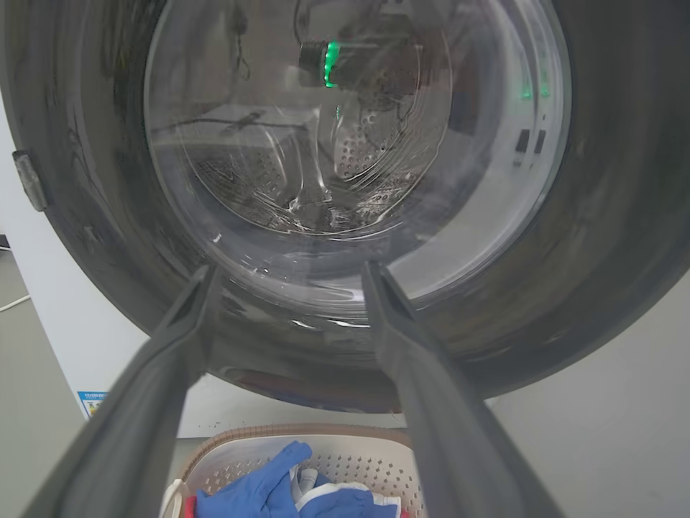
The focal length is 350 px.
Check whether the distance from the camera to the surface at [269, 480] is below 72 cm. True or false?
True.
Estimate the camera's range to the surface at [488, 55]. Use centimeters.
31.0 cm.
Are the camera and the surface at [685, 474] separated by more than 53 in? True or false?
False.
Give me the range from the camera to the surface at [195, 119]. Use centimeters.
30.1 cm.
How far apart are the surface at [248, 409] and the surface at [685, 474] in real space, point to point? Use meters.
0.728 m.
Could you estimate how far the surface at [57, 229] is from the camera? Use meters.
0.272 m.
